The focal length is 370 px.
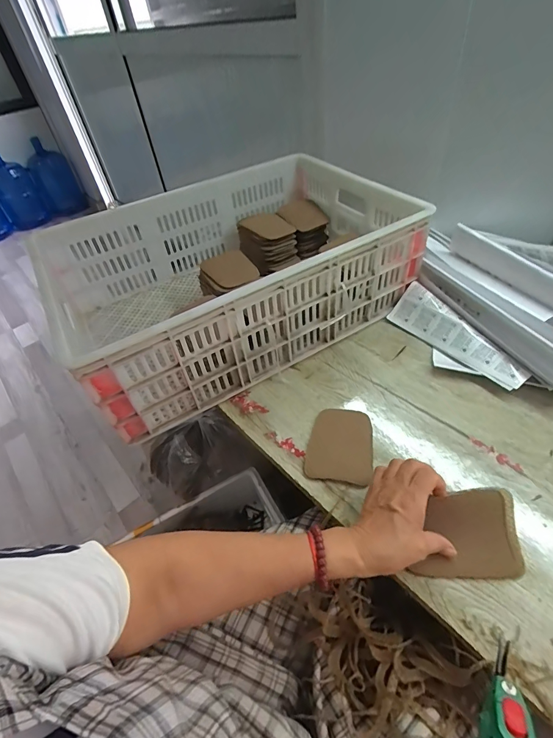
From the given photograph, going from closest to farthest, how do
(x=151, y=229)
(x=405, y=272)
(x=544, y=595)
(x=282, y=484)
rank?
(x=544, y=595), (x=405, y=272), (x=151, y=229), (x=282, y=484)

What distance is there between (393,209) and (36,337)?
2.033m

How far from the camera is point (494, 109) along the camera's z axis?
1044mm

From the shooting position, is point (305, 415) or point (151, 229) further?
point (151, 229)

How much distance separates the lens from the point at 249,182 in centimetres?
84.8

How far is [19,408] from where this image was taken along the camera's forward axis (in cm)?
160.4

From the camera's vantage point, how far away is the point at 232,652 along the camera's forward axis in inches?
15.36

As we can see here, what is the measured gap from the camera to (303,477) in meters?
0.500

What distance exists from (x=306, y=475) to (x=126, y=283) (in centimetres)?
62.3

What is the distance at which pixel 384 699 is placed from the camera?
1.216ft

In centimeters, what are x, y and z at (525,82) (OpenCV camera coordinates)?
(66.7, -76.7, 98.2)

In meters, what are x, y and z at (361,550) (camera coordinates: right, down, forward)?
(0.084, 0.180, 0.364)

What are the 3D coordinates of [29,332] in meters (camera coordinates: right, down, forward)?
(-1.386, -0.204, 2.059)

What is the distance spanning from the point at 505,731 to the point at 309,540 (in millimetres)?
188

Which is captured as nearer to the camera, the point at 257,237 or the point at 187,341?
the point at 187,341

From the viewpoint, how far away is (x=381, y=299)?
0.702 m

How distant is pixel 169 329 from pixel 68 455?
3.531ft

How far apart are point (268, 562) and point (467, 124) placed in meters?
1.322

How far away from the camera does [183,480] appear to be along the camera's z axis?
900mm

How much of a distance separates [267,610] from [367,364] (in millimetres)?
399

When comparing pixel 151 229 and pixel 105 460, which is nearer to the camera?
pixel 151 229

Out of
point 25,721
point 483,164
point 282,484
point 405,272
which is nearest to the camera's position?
point 25,721

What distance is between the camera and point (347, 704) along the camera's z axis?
1.246 feet
